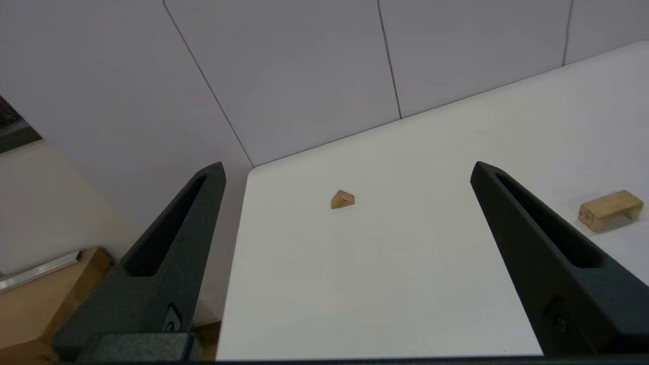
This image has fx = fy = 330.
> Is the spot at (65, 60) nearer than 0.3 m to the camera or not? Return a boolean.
false
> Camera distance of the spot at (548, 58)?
approx. 0.763 m
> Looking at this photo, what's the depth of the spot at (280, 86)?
approx. 0.737 m
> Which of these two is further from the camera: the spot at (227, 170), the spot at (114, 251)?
the spot at (114, 251)
